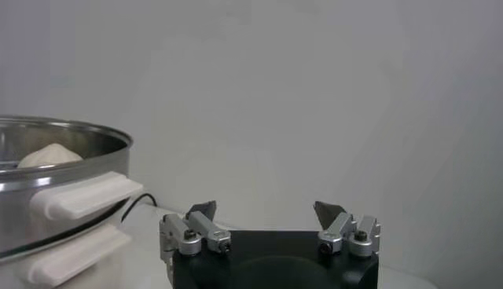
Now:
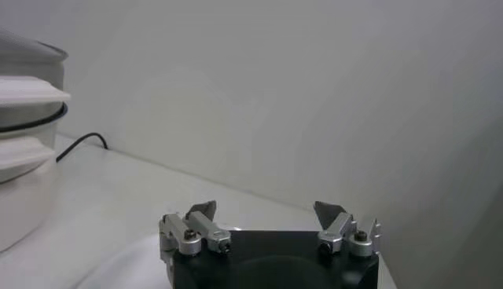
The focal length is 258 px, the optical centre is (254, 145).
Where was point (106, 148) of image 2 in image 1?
[155, 205]
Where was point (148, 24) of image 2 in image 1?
[190, 91]
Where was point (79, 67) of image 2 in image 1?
[131, 133]
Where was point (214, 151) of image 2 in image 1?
[259, 204]
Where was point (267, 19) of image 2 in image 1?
[302, 76]
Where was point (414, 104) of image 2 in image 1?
[465, 145]
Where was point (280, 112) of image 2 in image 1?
[322, 162]
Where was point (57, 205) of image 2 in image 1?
[122, 274]
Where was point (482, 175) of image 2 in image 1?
out of view
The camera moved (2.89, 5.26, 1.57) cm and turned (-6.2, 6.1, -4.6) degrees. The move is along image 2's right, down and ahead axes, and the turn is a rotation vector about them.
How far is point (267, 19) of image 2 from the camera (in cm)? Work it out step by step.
Match in image 1: (302, 76)
Lens distortion: small
With the camera's turn undone = (302, 76) rotated by (6.2, -6.1, 4.6) degrees = (282, 50)
Disparity in y = 50 - 19 = 31 px
Pixels from centre = 50 - 145 = -95 px
Depth = (focal length * move down - pixels from centre * move ahead) / disparity = (258 * 5.26 - (-95) * 1.57) / 31 = (1357.08 - (-149.15)) / 31 = 1506.23 / 31 = 48.6 cm
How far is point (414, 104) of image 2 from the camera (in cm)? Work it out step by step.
Match in image 1: (465, 145)
Lens distortion: small
With the camera's turn undone = (465, 145) rotated by (6.2, -6.1, 4.6) degrees = (424, 133)
Disparity in y = 133 - 104 = 29 px
Pixels from centre = 133 - 145 = -12 px
Depth = (focal length * move down - pixels from centre * move ahead) / disparity = (258 * 5.26 - (-12) * 1.57) / 29 = (1357.08 - (-18.84)) / 29 = 1375.92 / 29 = 47.4 cm
